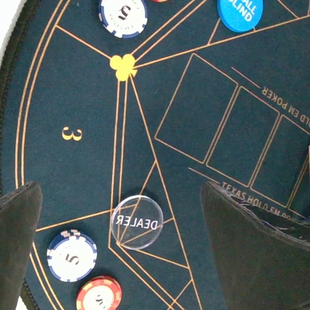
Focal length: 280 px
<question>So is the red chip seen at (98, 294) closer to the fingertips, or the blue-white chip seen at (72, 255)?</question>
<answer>The blue-white chip</answer>
